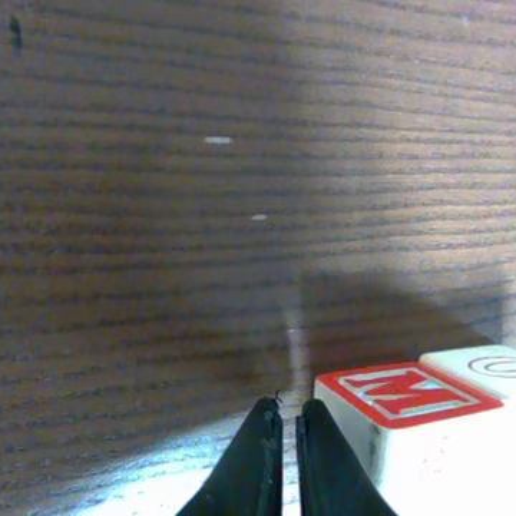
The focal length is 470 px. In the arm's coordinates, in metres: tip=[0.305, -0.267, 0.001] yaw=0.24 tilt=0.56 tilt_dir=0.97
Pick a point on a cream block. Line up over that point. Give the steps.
Cream block: pixel (459, 417)
Where the gripper would land: (265, 403)
Error right in the image ≈ 0.026 m
Error up in the image ≈ 0.005 m (measured parallel to the ground, though from here the point appears below the landing spot)
Image right, in the arm's axes = (cos(yaw), sin(yaw)) = (cos(0.24), sin(0.24)) = (0.971, 0.238)
Image up, in the arm's axes = (-sin(yaw), cos(yaw)) = (-0.238, 0.971)
Move = error right × image right + error up × image up = 0.026 × (0.971, 0.238) + 0.005 × (-0.238, 0.971) = (0.024, 0.011) m
Target = tip + move = (0.305, -0.267) + (0.024, 0.011) = (0.329, -0.256) m
Distance to move = √(0.024² + 0.011²) = 0.026 m
Lined up to begin with (within 0.02 m)? 0.026 ≥ 0.02, so no
